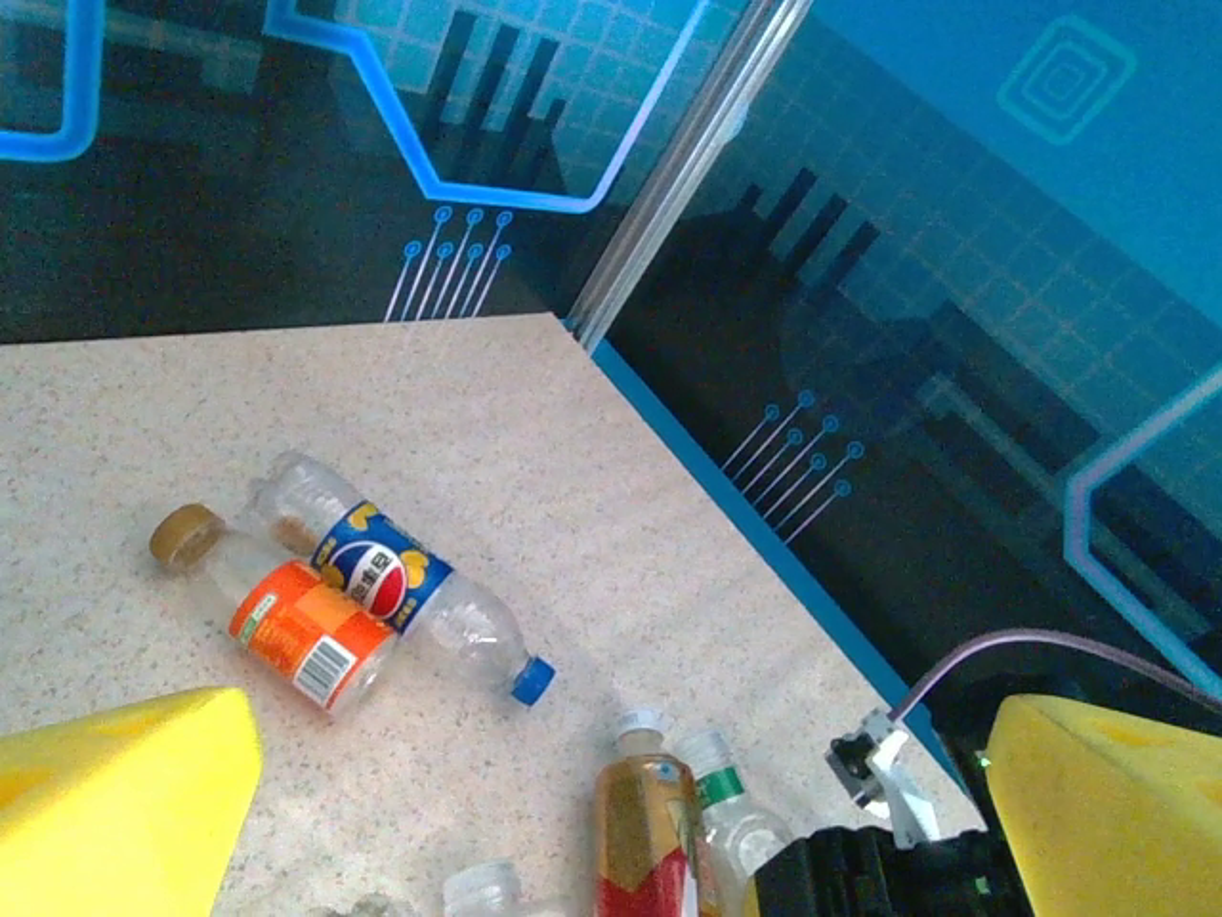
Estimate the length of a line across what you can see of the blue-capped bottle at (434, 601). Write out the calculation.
Real size ≈ 22.5 cm
Opposite edges: (265, 480), (548, 684)
Size in the image = √((548 - 265)² + (684 - 480)²) = 349 px
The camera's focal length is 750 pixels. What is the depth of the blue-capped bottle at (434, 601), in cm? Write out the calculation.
Distance = focal length × real size / size in the image = 750 × 22.5 / 349 = 48.4 cm
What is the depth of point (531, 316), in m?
0.876
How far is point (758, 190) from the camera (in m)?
0.768
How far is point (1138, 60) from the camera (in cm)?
55.0
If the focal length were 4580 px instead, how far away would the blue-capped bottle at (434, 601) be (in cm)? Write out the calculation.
Distance = focal length × real size / size in the image = 4580 × 22.5 / 349 = 295.3 cm
